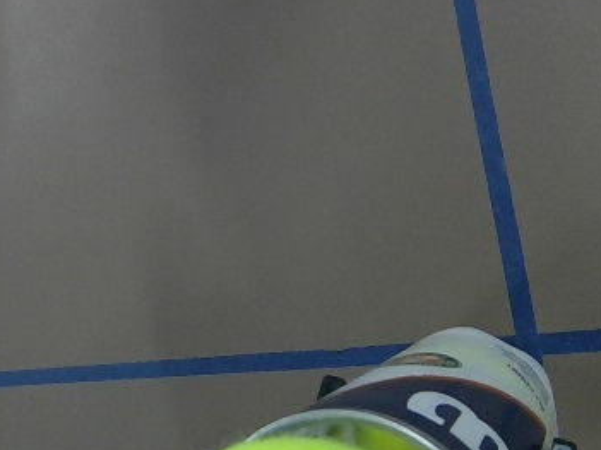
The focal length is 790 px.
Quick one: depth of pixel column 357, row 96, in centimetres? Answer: The range from the camera to pixel column 357, row 96 is 41.8 cm.
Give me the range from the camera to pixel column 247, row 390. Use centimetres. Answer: The distance from the camera to pixel column 247, row 390 comes out to 44.4 cm.
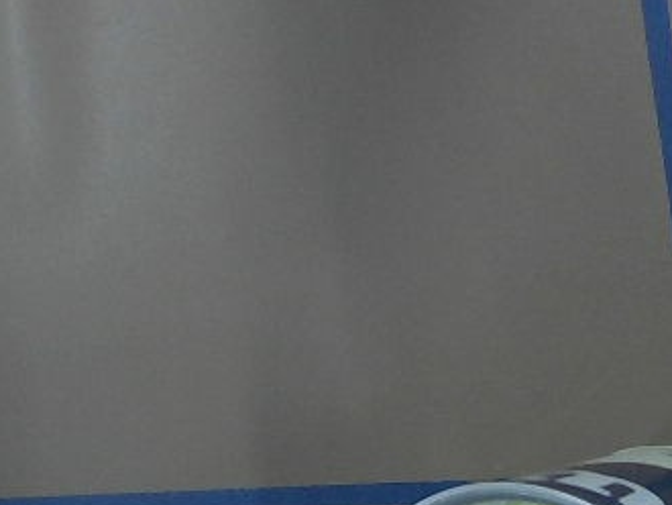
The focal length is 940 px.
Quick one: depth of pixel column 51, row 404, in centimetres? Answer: The range from the camera to pixel column 51, row 404 is 50.6 cm.
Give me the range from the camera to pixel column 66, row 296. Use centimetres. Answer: The distance from the camera to pixel column 66, row 296 comes out to 51.2 cm.
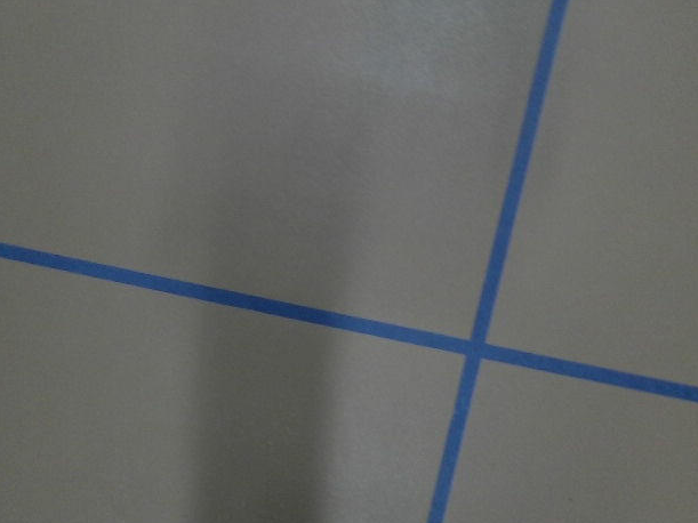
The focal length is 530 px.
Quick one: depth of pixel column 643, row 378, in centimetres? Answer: The range from the camera to pixel column 643, row 378 is 33.7 cm.
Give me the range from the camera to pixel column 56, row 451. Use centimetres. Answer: The distance from the camera to pixel column 56, row 451 comes out to 35.2 cm.
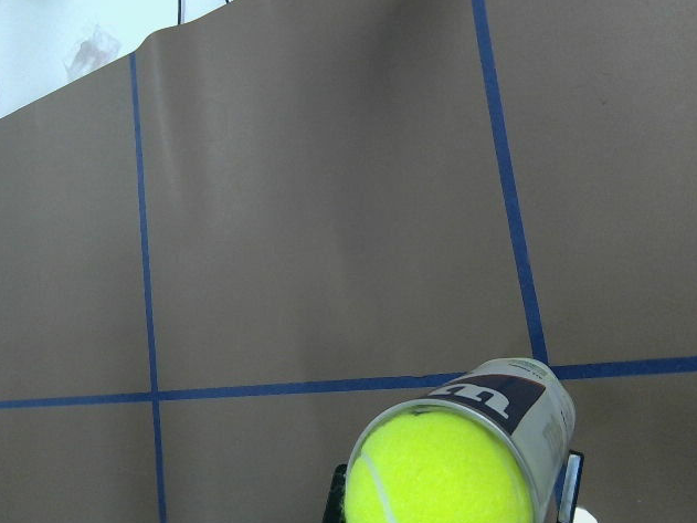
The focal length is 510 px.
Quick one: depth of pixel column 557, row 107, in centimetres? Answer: The range from the camera to pixel column 557, row 107 is 37.8 cm.
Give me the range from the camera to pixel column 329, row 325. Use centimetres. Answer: The distance from the camera to pixel column 329, row 325 comes out to 45.7 cm.
